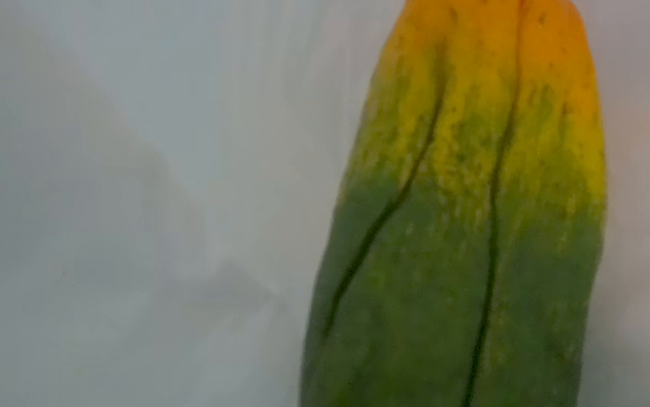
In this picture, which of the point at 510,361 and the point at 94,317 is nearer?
the point at 510,361

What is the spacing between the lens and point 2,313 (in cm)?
21.2

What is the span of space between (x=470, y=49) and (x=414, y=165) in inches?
0.91

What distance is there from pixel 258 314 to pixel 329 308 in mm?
65

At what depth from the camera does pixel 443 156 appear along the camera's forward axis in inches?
3.79

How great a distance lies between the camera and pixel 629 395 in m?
0.10

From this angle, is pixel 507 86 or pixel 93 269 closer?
pixel 507 86

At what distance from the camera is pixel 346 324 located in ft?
0.31

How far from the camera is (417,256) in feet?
0.30

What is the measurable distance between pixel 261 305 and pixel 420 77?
83 mm

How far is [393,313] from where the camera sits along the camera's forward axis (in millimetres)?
91

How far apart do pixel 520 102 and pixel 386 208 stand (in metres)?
0.03

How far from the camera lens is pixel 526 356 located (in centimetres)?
8.5

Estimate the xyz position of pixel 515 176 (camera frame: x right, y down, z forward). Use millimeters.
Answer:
(33, -5, 93)

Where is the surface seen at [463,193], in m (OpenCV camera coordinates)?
(0.024, -0.002, 0.093)

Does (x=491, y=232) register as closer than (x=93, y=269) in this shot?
Yes

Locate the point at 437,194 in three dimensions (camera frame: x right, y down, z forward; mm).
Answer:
(19, -2, 95)

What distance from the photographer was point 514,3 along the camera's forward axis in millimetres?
103

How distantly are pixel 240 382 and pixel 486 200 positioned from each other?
0.09 m

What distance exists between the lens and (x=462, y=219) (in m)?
0.09

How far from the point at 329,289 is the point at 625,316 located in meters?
0.06
